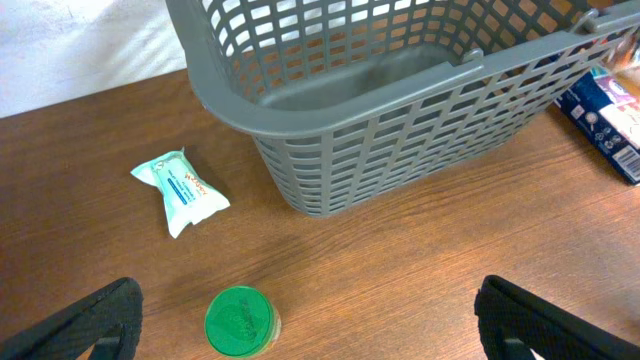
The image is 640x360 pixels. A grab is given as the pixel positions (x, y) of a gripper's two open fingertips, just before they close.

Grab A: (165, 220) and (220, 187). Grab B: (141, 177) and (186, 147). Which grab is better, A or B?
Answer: A

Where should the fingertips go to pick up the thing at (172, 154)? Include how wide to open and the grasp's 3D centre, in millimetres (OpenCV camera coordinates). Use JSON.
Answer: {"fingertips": [[159, 207], [208, 176]], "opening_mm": 80, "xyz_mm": [-198, 16, 471]}

